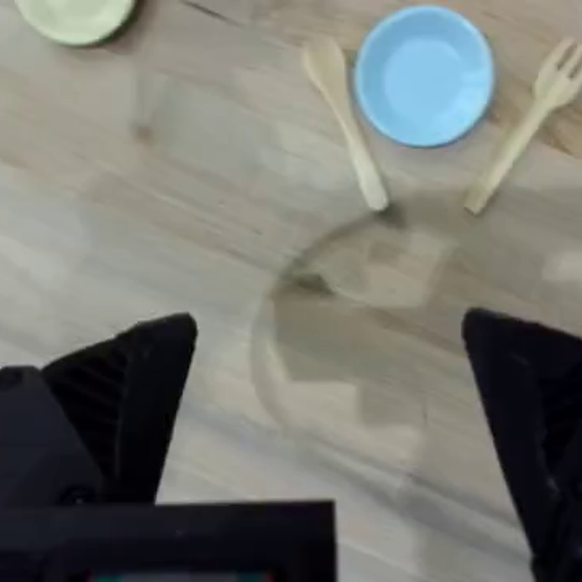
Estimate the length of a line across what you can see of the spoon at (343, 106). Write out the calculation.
Real size ≈ 10.8 cm
Edges: (315, 40), (386, 205)
Size in pixels = √((386 − 315)² + (205 − 40)²) = 180 px
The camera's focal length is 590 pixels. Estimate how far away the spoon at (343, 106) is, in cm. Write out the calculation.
Depth = focal length × real size ÷ size in pixels = 590 × 10.8 ÷ 180 = 35.4 cm
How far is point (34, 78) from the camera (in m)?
0.38
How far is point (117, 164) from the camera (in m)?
0.38
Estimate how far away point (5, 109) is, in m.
0.38
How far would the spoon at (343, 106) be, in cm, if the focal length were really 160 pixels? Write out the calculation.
Depth = focal length × real size ÷ size in pixels = 160 × 10.8 ÷ 180 = 9.6 cm
